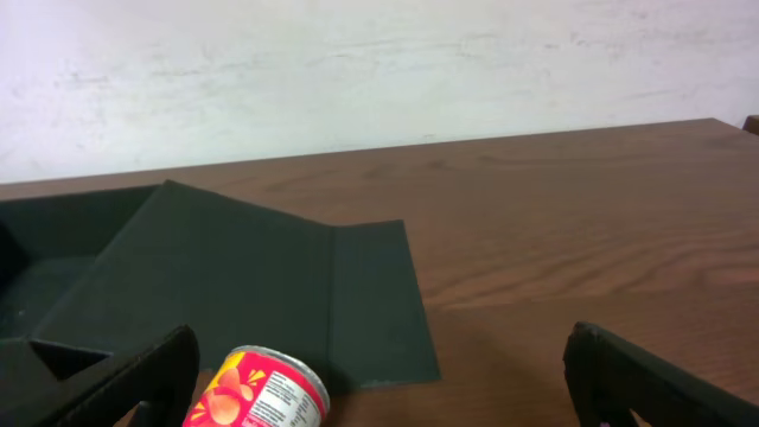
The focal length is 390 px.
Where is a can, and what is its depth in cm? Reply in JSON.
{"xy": [265, 392], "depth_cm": 19.2}
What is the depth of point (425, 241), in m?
0.397
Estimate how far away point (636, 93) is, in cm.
59.2
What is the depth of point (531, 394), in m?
0.250
